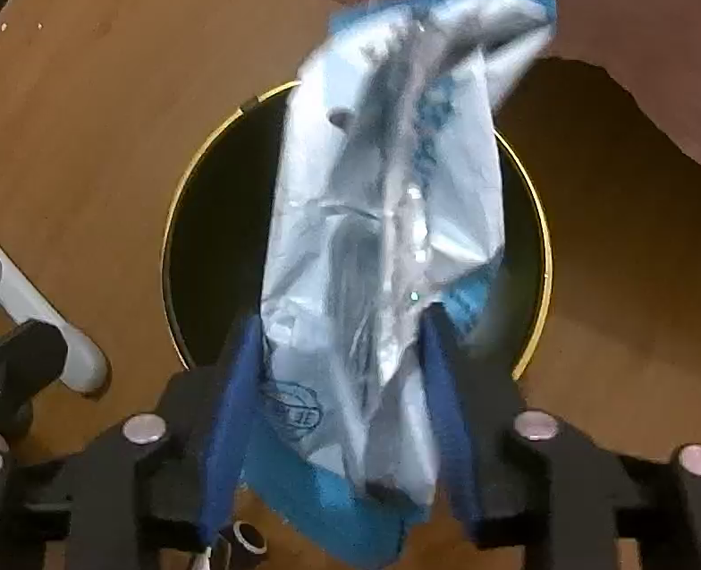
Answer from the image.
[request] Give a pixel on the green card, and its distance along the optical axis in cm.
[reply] Not found.
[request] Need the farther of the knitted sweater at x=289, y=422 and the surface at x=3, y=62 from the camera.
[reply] Knitted sweater not visible.
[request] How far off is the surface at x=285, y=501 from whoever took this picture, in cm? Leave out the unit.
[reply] 12.5
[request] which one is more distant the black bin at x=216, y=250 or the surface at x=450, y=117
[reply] black bin at x=216, y=250
